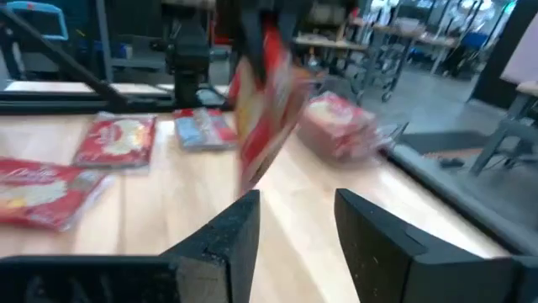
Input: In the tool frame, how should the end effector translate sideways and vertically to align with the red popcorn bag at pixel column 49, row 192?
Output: Left 0.279m, then down 0.103m
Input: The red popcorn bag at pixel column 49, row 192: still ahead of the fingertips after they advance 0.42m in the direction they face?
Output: No
